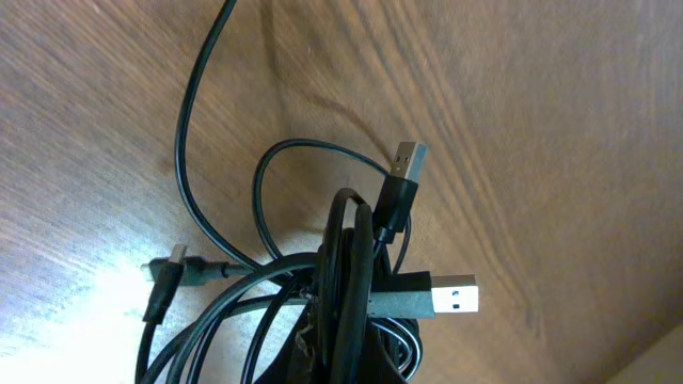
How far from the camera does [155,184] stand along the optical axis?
164 millimetres

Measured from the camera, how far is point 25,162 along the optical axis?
0.461 feet

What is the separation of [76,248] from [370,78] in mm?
167

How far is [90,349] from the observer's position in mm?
195

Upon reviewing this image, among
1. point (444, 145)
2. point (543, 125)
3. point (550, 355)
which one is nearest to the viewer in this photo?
point (444, 145)

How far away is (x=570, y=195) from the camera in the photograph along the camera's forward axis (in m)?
0.299

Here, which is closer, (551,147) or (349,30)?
(349,30)

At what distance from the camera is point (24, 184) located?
0.144 metres

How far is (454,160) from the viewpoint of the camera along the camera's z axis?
0.746 feet

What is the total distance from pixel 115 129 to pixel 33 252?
7.2 centimetres

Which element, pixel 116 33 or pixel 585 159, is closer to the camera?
pixel 116 33

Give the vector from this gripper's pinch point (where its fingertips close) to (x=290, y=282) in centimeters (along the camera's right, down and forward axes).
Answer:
(-1.8, -0.1, 3.4)

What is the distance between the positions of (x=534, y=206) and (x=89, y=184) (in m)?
0.303

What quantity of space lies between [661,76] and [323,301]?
334 millimetres

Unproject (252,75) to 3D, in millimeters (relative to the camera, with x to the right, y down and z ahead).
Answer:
(-41, -54, 157)

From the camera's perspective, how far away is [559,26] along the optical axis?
0.682ft

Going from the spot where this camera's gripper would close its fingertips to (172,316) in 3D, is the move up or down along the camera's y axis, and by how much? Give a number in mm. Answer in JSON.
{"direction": "down", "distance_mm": 40}

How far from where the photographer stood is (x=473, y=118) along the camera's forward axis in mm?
217

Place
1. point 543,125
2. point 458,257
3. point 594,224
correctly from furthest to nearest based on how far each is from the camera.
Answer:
1. point 594,224
2. point 458,257
3. point 543,125

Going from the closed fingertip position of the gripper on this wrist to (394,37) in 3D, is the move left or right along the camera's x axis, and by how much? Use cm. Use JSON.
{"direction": "right", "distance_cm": 2.7}

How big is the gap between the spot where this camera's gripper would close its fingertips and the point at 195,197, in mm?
112

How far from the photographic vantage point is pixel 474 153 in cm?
23.1

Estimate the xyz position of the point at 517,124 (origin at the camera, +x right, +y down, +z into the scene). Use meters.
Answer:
(0.119, -0.047, 0.234)

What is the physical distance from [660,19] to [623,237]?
0.780ft

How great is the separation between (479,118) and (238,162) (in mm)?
149

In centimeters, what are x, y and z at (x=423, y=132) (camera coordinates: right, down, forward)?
(4.8, -3.6, 20.8)

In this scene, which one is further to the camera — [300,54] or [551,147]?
[551,147]
